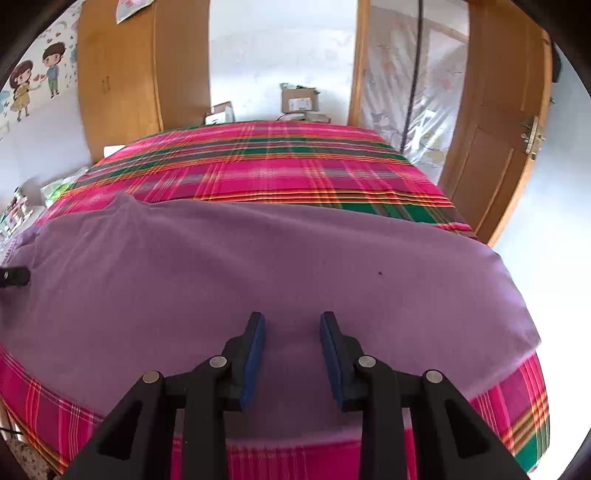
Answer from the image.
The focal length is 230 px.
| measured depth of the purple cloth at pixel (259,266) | 0.150 metres |
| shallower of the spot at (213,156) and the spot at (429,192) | the spot at (429,192) |
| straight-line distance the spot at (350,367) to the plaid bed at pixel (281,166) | 0.289 metres |
